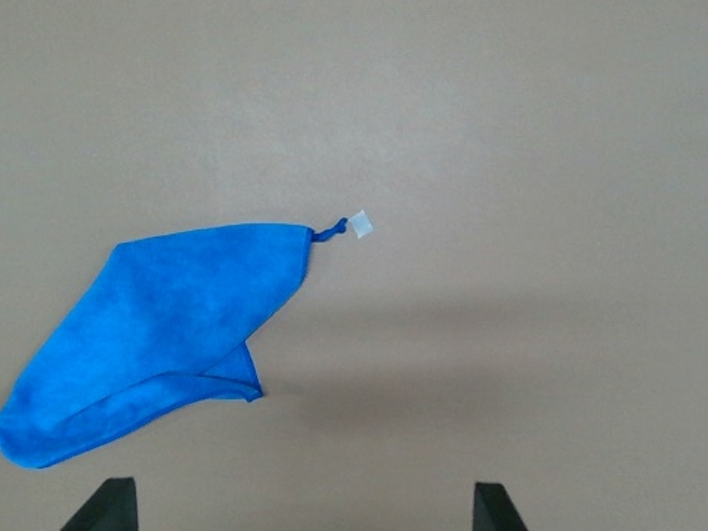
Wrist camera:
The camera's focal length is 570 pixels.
- Give me the side offset to the small white tag seen at (359, 221), measured from the fingertips. [centimeters]
- Right 2.6cm
- On which side, left or right, of the fingers is the towel seen at (152, 342)?
- Left
- how far do I still have to push forward to be even with the towel seen at (152, 342)
[centimeters]
- 38.5cm
- Is the small white tag seen at (359, 221) still farther away than 70cm along the line the tool tip is pointing?
- No
